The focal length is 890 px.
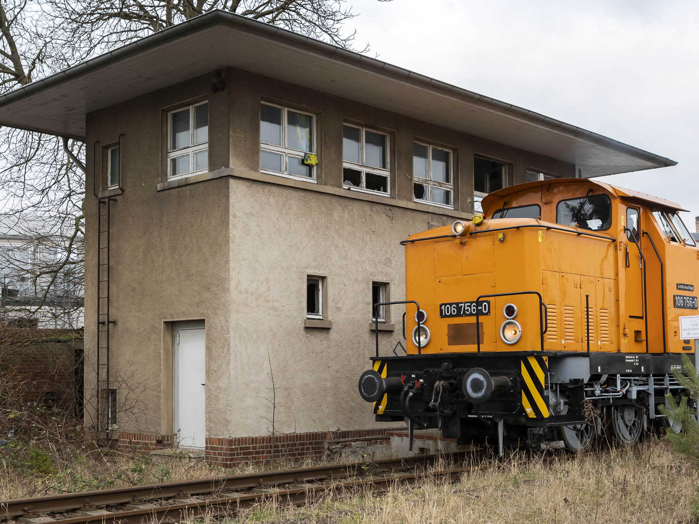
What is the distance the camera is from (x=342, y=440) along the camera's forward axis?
13.4 metres

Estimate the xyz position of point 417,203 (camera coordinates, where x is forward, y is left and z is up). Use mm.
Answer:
(15059, -1163, 1000)

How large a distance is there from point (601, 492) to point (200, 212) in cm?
706

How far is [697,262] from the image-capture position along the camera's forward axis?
12.1 meters

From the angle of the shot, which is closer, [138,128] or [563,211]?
[563,211]

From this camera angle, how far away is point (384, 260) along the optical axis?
14390mm

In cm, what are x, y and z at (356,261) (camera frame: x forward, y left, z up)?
(1398, -12, 1)

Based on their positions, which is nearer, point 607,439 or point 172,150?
point 607,439

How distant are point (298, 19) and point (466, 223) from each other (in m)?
10.2

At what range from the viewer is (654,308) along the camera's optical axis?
1153cm

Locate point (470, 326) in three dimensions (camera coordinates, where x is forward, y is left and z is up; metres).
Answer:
(10.78, -1.48, -0.79)

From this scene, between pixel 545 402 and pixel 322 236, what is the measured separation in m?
4.96

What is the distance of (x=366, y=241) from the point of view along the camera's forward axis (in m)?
14.2

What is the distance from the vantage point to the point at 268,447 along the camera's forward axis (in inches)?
493

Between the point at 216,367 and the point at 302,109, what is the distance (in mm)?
4150

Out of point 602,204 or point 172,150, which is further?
point 172,150

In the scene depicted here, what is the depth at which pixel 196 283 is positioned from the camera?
1289 centimetres

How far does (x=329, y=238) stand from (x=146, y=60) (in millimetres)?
3667

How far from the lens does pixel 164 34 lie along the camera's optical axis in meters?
11.5

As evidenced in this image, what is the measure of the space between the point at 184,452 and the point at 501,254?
5383 millimetres

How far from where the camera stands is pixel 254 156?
12.8 m
